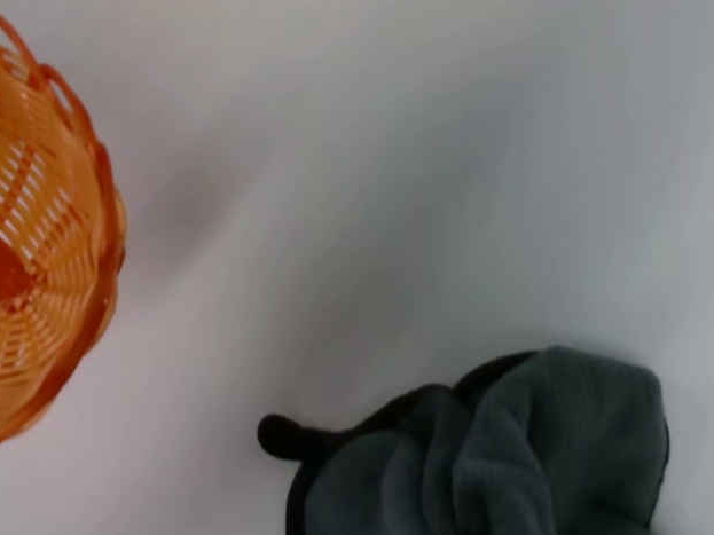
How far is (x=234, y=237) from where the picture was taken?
30.0 centimetres

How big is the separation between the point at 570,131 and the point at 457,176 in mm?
50

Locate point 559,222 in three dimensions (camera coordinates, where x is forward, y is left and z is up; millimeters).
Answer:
(298, -84, 19)

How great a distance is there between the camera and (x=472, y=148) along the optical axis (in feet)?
0.98

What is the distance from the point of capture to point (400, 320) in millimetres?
297

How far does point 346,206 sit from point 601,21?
132mm

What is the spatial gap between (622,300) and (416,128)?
11.0cm

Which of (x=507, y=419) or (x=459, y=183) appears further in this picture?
(x=459, y=183)

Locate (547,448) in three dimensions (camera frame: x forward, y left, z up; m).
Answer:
(0.252, -0.066, -0.063)

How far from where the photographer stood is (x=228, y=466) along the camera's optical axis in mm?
295

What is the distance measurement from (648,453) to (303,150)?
18.0 centimetres

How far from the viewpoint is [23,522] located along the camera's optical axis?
29.5 centimetres

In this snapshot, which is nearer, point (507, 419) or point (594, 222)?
point (507, 419)

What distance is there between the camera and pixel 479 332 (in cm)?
29.6

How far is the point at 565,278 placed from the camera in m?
0.30

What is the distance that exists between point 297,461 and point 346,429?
2.4cm

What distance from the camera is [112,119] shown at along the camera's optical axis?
0.996 feet

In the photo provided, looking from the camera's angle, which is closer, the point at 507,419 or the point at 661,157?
the point at 507,419

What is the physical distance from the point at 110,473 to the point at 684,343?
0.24 m

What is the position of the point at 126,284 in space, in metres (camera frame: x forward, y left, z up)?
(0.300, 0.097, -0.007)

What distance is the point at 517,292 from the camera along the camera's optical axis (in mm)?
297
